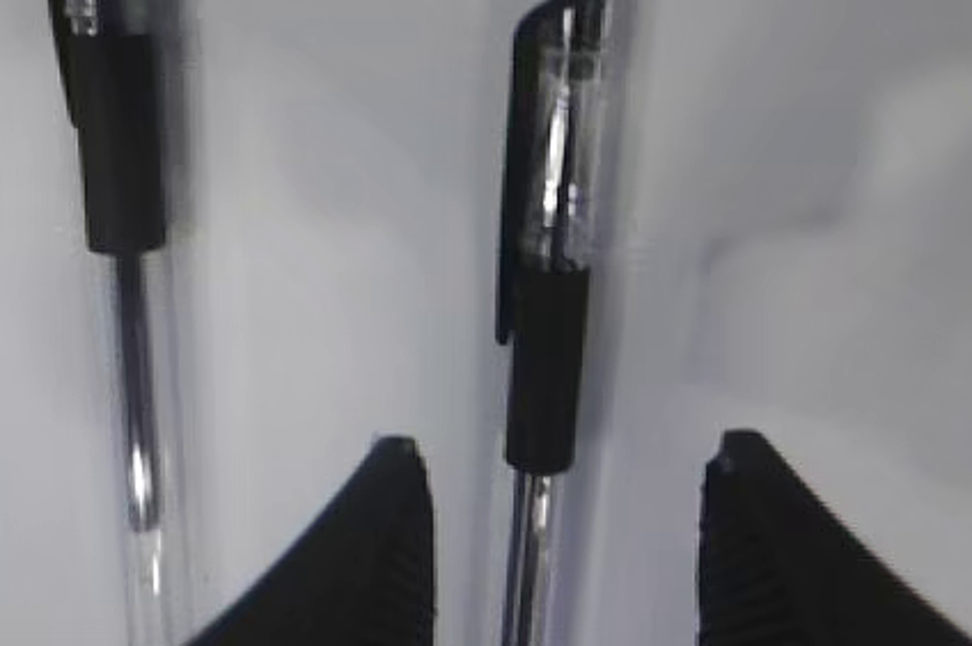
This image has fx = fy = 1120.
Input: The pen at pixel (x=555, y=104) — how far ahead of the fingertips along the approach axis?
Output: Estimated 46mm.
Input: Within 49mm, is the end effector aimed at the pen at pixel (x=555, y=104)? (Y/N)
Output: Y
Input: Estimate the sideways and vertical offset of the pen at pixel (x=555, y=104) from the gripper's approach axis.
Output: It's 1mm to the right and 26mm up in the gripper's frame.
